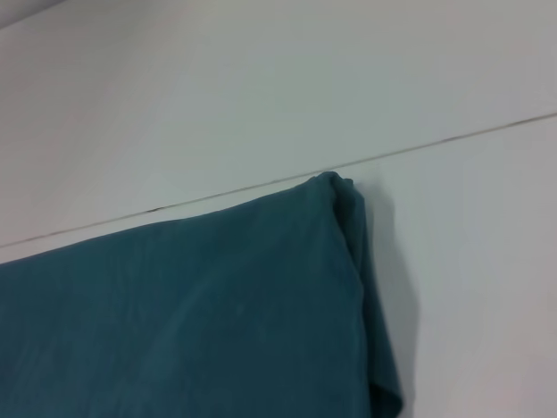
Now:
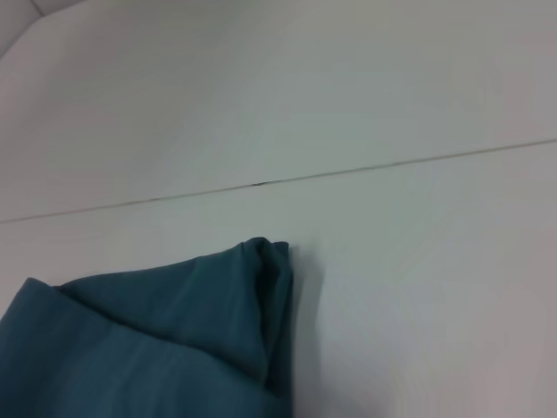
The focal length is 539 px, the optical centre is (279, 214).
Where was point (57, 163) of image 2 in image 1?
out of view
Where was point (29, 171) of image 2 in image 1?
out of view
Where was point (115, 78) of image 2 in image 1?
[16, 113]
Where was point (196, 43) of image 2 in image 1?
[95, 74]
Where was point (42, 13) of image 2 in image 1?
out of view
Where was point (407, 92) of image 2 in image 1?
[285, 113]
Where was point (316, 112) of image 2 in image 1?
[206, 137]
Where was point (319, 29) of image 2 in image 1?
[209, 55]
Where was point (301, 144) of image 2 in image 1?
[192, 168]
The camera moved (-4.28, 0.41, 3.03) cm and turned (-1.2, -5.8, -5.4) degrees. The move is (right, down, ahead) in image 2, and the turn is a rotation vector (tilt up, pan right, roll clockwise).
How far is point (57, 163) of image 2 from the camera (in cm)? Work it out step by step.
Same point in image 1: out of view, so can't triangulate
Estimated depth ≈ 63.4 cm
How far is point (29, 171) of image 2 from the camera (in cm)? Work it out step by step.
Same point in image 1: out of view, so can't triangulate
Estimated depth ≈ 65.5 cm
